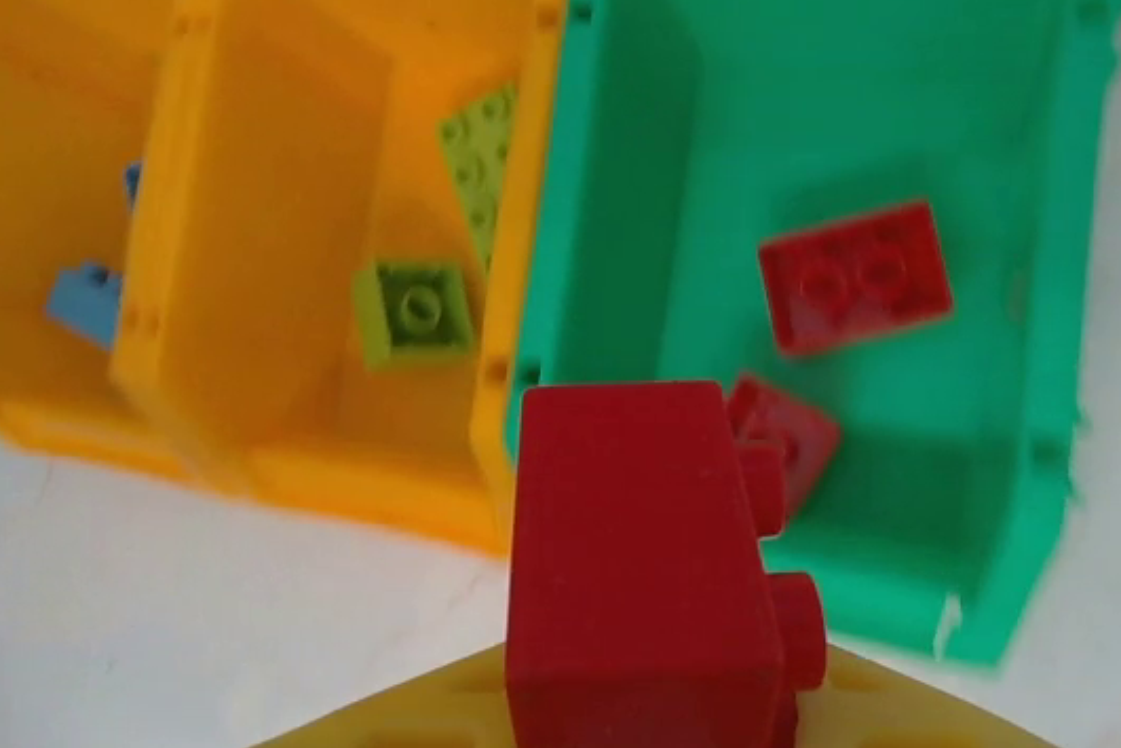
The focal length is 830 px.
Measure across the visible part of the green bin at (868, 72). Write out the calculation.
Actual span ≈ 11.9 cm
Edge pixels: (540, 210), (1085, 279)
Span in pixels = √((1085 − 540)² + (279 − 210)²) = 549 px
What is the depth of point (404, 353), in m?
0.261
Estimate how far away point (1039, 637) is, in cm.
22.8
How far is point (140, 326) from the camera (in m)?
0.237
